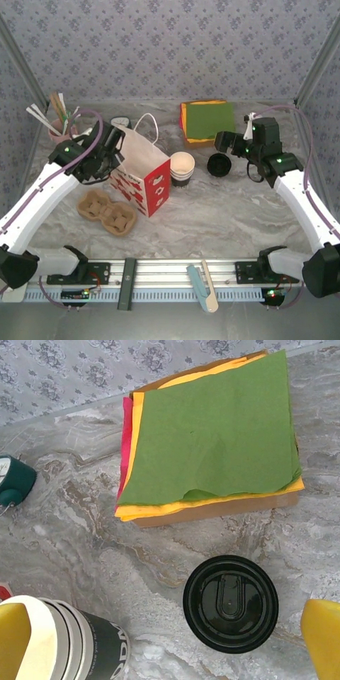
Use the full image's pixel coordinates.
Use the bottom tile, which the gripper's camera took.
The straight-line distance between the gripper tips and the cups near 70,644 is 158 millimeters.
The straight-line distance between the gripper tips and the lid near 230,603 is 205 millimeters.
